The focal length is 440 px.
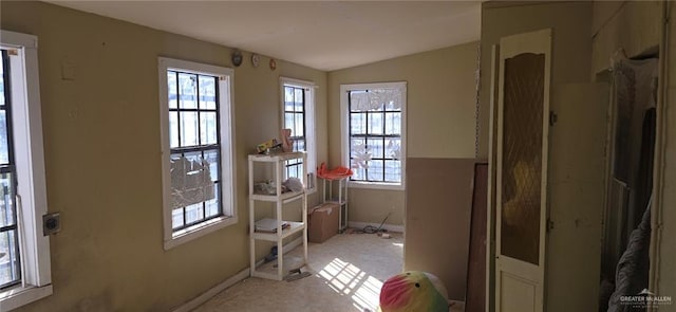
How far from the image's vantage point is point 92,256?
282 centimetres

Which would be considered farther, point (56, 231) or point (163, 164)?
point (163, 164)

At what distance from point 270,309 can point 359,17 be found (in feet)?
8.23

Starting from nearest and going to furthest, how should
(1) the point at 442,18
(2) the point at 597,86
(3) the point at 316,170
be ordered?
(2) the point at 597,86
(1) the point at 442,18
(3) the point at 316,170

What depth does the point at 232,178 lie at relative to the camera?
4.19 meters

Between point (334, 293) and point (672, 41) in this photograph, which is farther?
point (334, 293)

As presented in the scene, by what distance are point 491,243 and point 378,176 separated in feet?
13.2

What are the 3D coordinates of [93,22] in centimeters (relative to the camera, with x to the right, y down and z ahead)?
(-153, -83, 277)

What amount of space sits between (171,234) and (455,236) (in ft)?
7.57

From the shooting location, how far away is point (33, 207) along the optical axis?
2.44 meters

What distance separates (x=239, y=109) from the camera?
14.0 ft

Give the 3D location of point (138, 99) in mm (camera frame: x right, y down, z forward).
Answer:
(-1415, -398, 3145)

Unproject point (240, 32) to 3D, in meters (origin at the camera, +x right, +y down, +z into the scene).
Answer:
(-0.80, -1.01, 3.61)

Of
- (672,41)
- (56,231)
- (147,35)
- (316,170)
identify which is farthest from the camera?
(316,170)

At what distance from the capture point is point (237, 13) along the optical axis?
10.1 feet

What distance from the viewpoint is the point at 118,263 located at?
9.91 feet

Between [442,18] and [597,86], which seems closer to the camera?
[597,86]

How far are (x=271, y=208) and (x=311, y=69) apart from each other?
1997 mm

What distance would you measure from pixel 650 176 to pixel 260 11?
2534 mm

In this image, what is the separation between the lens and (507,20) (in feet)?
11.4

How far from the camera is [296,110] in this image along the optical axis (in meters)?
5.66

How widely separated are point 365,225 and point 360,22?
3361mm

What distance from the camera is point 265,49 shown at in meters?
4.40
